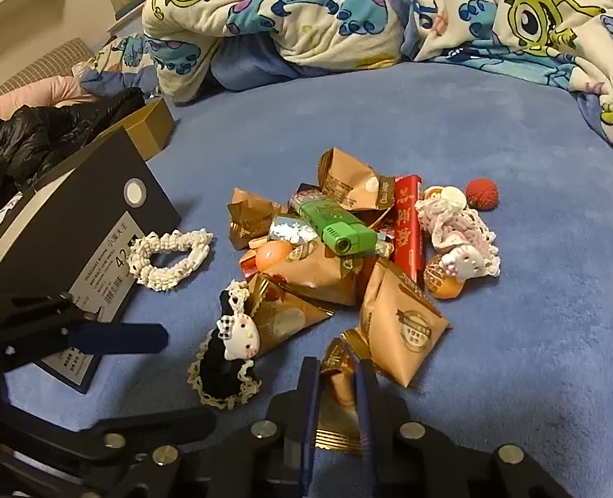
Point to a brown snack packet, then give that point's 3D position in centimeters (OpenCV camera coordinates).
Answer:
(339, 396), at (1.3, 5.9, 11.9)

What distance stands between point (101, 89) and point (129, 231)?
1.338 metres

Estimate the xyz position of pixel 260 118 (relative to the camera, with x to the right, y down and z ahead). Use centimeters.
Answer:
(-7.6, -20.6, 47.7)

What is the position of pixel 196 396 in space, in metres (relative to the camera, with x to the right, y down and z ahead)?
(-0.070, 0.089, 0.175)

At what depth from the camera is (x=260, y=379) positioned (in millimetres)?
169

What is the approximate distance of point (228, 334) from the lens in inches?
5.80

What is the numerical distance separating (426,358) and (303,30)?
1.910ft

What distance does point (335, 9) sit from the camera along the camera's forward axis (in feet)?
1.553

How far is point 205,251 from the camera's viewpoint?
0.835ft

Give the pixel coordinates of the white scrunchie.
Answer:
[169, 257]

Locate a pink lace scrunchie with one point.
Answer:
[457,234]

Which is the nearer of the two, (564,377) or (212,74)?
(564,377)

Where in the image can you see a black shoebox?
(80,234)

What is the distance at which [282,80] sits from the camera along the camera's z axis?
62.7 centimetres

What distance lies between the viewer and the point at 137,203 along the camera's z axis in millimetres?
267

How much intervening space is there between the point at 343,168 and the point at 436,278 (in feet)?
0.298

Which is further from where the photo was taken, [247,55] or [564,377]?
[247,55]

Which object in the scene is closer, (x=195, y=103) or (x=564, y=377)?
(x=564, y=377)

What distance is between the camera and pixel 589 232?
0.152m

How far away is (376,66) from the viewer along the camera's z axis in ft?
1.700

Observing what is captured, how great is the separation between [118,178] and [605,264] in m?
0.372
